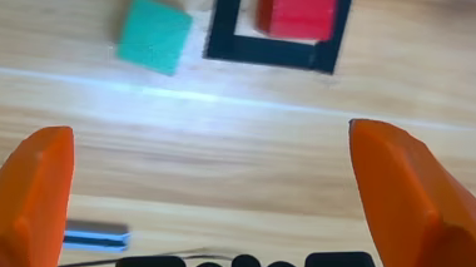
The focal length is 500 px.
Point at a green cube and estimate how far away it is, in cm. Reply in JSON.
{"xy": [154, 35], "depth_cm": 31.2}
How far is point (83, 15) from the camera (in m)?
0.343
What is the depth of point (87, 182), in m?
0.380
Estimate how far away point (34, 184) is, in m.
0.107
